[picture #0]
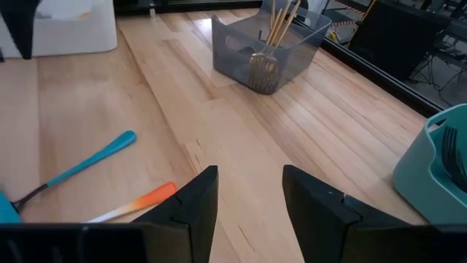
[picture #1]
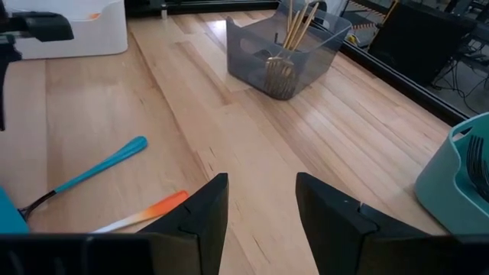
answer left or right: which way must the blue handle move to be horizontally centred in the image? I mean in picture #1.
right
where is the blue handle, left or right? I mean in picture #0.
left
